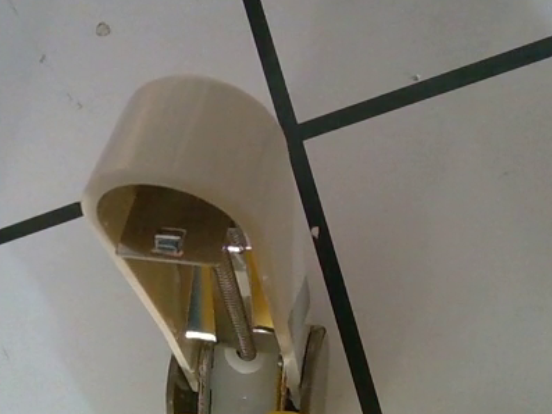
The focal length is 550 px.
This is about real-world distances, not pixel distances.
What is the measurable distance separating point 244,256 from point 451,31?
7.9 centimetres

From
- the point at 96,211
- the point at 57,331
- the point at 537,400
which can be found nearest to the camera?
the point at 96,211

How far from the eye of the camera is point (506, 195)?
4.55 inches

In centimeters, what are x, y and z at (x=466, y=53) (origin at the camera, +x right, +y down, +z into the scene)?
(3.9, -3.2, 12.0)

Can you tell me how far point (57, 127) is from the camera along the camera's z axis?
0.137 m

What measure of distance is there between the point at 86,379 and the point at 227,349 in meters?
0.053

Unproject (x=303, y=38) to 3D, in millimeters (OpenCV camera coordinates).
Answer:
(6, -38, 126)

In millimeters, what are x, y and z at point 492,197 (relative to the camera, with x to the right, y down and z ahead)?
(44, -2, 116)

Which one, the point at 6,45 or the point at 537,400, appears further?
the point at 6,45

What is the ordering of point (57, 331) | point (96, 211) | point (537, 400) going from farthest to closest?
1. point (57, 331)
2. point (537, 400)
3. point (96, 211)

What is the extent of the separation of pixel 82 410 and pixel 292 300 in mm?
78

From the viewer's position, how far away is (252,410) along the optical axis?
97 millimetres

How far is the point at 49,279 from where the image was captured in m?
0.134

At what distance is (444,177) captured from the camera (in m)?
0.118

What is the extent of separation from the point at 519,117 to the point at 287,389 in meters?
0.071

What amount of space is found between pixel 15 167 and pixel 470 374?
0.390ft

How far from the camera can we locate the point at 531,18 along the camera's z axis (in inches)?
4.63

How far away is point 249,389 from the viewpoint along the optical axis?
3.83 inches

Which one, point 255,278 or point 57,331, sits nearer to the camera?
point 255,278

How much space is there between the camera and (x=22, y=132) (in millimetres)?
139

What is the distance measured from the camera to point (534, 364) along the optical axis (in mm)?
111

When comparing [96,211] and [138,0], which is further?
[138,0]

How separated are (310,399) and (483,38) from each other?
81mm
